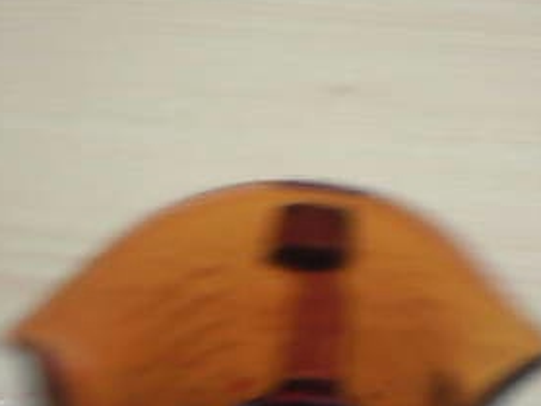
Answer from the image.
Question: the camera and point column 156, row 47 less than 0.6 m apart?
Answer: yes

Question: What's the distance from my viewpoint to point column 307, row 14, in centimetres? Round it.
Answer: 30 cm

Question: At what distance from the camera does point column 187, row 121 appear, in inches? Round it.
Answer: 10 in

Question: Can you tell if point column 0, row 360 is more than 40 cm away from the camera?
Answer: no

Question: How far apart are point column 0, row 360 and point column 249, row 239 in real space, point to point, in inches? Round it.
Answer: 3 in

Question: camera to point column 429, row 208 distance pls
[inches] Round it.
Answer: 9 in

